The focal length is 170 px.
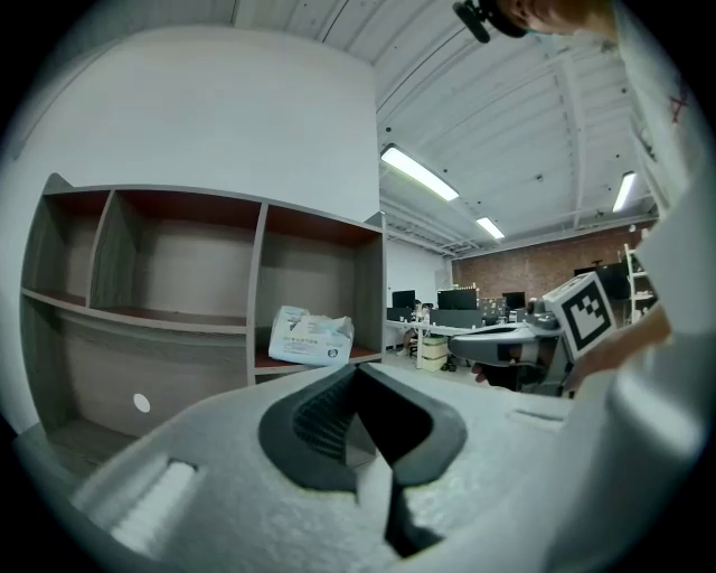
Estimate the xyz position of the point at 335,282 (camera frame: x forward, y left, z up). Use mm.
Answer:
(440, 59, 0)

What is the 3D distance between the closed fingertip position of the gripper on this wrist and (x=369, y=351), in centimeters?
25.7

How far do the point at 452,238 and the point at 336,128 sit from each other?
414.6 cm

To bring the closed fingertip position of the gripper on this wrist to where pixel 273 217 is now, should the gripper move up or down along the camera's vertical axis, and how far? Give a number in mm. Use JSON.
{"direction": "up", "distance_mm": 180}

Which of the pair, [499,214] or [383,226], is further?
[499,214]

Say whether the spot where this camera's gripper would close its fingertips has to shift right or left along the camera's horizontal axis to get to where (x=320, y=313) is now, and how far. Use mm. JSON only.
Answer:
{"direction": "left", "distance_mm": 101}

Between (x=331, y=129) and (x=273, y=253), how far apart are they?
50.2 cm

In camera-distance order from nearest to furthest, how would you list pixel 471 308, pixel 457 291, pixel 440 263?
1. pixel 471 308
2. pixel 457 291
3. pixel 440 263

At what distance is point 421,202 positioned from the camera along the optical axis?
266.3cm

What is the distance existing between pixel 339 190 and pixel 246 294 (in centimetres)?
38.3

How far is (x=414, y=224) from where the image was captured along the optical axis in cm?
343.1

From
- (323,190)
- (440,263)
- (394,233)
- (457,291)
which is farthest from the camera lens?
(440,263)

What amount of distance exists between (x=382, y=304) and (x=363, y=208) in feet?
1.06

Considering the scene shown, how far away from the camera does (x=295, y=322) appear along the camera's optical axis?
274 mm

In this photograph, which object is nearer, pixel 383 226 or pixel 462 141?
pixel 383 226

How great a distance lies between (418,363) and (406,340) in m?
0.74

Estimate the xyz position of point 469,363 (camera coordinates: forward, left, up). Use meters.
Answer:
(2.431, -1.923, -1.388)

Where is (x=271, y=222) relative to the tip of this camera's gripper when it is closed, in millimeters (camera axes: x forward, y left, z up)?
(204, 185, 178)

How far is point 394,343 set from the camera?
3643 millimetres

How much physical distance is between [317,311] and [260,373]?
205mm

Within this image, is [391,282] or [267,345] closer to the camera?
[267,345]

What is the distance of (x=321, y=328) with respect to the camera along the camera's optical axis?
277mm

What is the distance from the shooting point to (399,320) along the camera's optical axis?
297.1 centimetres

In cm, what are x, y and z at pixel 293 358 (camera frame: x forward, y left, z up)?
(25.1, 10.4, -12.4)

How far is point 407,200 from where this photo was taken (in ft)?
8.70

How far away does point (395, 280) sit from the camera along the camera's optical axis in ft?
12.88

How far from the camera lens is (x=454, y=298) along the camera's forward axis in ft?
7.13
